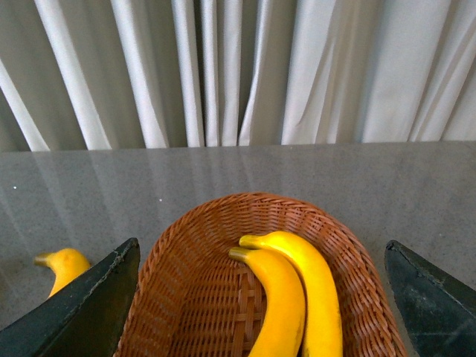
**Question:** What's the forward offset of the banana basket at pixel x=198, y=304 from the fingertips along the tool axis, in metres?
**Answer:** 0.141 m

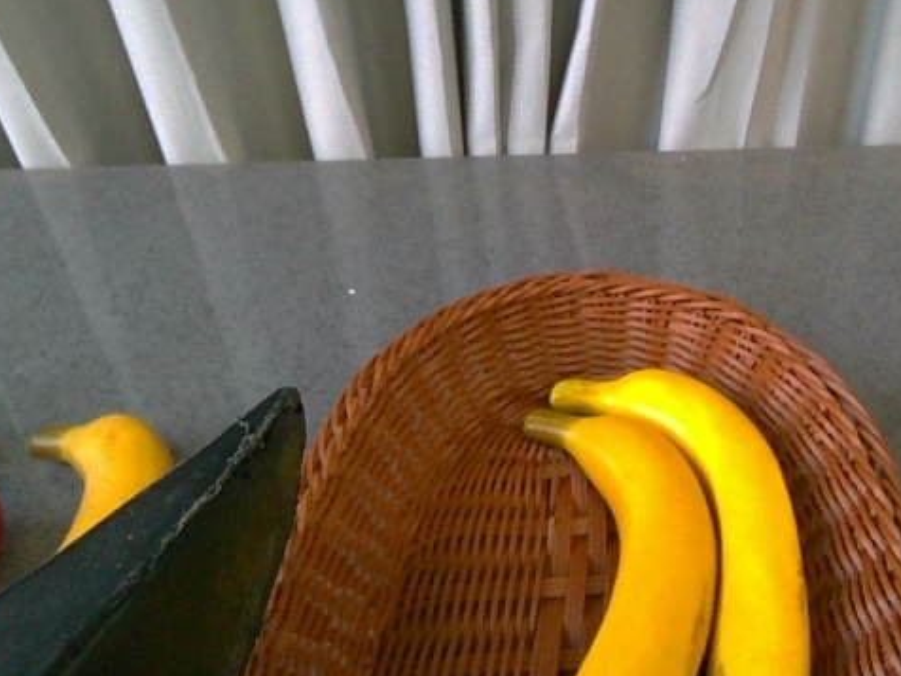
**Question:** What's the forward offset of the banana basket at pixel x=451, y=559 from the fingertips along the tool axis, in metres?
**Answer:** 0.140 m

